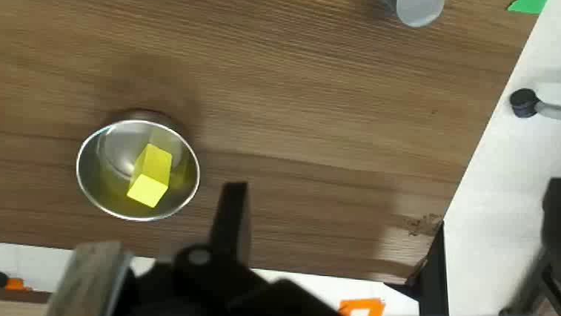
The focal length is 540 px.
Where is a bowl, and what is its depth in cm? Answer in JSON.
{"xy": [112, 147], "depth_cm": 56.4}
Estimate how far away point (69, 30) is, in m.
0.499
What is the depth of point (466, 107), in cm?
59.1
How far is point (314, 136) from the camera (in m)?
0.589
